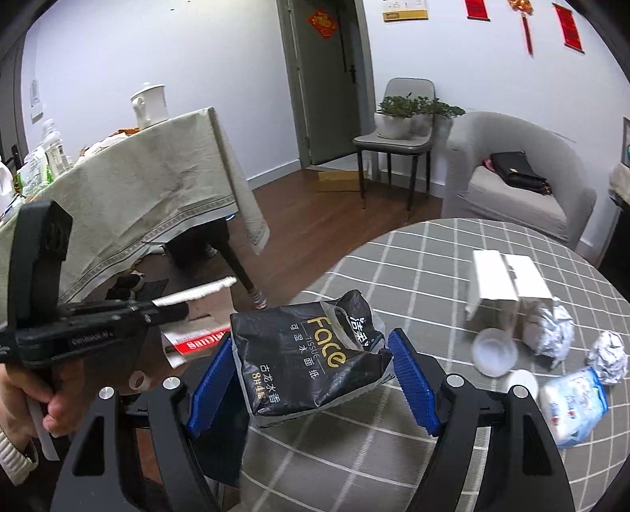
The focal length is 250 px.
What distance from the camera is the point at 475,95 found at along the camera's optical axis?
0.991 meters

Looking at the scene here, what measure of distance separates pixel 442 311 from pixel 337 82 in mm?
2729

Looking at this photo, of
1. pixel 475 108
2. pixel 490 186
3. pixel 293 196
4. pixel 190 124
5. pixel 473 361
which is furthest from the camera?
pixel 293 196

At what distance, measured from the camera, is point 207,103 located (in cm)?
145.4

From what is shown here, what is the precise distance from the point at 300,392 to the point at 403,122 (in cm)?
142.0

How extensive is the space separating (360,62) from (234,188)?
265.7 cm

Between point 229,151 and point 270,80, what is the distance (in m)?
1.740

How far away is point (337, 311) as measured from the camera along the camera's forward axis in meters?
0.121

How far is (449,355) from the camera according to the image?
0.513 ft

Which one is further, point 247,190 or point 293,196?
point 293,196

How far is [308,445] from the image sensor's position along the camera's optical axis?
11.9 centimetres

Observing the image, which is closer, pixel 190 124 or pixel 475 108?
pixel 190 124

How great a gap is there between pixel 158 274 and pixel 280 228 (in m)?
0.765

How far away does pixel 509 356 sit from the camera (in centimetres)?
14.0

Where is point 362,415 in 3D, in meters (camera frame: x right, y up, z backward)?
(0.031, -0.102, -0.132)

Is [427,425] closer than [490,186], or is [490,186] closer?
[427,425]

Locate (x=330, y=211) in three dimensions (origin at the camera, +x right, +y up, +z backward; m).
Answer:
(0.098, 0.277, -1.508)

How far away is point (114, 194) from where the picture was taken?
39.6 centimetres

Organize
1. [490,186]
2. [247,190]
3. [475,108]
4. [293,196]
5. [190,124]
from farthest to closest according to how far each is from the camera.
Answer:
[293,196] → [475,108] → [490,186] → [247,190] → [190,124]

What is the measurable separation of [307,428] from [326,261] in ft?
3.235

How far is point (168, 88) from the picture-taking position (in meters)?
1.186

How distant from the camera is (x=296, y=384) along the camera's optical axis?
0.086 metres

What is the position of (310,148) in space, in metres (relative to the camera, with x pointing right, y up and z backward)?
(-0.040, 1.080, -2.308)
